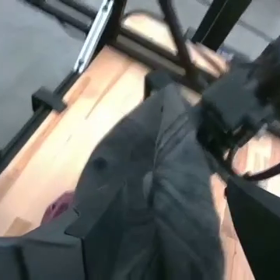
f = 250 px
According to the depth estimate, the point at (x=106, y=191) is 8.7 centimetres from the camera.
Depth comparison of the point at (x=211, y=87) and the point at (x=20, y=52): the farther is the point at (x=20, y=52).
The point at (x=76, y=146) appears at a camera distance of 43.8 centimetres.
